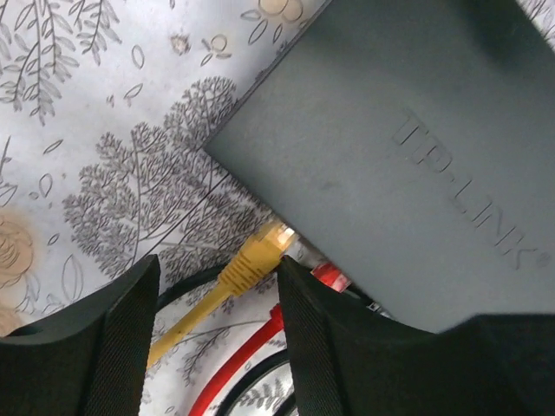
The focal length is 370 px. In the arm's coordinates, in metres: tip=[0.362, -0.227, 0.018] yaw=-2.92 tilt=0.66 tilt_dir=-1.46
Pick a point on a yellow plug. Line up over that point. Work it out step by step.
Yellow plug: at (255, 260)
Spot straight below the gripper: (220, 258)
Offset right in the picture ≈ 0.011 m
Offset up in the picture ≈ 0.005 m
Picture right, in the arm's axes = (cos(yaw), sin(yaw)) = (cos(-2.92), sin(-2.92)) = (-0.976, -0.220)
Picture up, in the arm's axes = (-sin(yaw), cos(yaw)) = (0.220, -0.976)
Move = offset right × picture right + offset up × picture up = 0.011 × (-0.976, -0.220) + 0.005 × (0.220, -0.976) = (-0.010, -0.007) m
New position = tip + move = (0.362, -0.227) + (-0.010, -0.007) = (0.352, -0.234) m
Distance to move = √((-0.010)² + (-0.007)²) = 0.012 m
Lined up before the move (within 0.02 m)? 0.012 < 0.02, so yes
